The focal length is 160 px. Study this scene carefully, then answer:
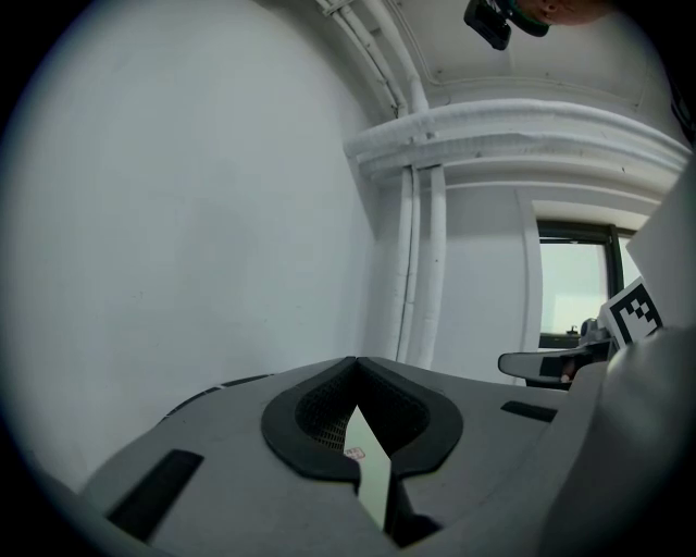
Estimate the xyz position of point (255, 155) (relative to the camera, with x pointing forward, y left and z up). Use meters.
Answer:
(0.471, 0.351, 0.454)

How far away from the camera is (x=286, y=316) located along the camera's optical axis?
649 millimetres

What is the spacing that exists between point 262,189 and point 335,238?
1.465ft

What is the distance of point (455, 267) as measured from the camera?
938 millimetres

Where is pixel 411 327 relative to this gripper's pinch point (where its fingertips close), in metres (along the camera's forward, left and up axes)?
(0.724, -0.322, -0.216)

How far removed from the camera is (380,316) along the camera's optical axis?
1.14 metres

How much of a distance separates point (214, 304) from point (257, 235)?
272 mm

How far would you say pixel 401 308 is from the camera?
0.86 metres

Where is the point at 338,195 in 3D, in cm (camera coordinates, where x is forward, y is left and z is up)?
(88.1, 6.7, 47.5)

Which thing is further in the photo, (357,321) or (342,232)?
(357,321)

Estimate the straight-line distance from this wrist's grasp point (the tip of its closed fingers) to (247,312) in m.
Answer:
0.55

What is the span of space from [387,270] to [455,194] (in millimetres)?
744

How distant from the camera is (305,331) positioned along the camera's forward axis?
2.405ft

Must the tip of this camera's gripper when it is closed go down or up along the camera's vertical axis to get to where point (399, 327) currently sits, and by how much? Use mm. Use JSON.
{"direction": "down", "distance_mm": 218}

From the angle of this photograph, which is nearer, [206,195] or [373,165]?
[206,195]

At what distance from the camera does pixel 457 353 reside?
2.788 feet

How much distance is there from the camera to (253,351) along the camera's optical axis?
0.53 meters

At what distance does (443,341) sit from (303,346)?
82.1 cm

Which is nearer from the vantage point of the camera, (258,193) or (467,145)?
(258,193)

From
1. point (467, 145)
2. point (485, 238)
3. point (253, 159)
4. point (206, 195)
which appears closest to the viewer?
point (206, 195)

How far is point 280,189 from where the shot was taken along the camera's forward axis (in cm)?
58.3

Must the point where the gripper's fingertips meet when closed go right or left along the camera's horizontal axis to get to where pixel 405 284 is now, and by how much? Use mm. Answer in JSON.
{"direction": "right", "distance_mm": 292}

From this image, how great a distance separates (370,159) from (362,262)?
73.0cm

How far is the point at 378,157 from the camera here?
950mm

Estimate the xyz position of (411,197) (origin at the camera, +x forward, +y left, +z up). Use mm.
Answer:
(928, -381, 502)

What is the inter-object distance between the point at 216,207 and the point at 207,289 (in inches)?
10.13

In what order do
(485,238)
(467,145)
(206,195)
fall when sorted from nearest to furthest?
1. (206,195)
2. (467,145)
3. (485,238)
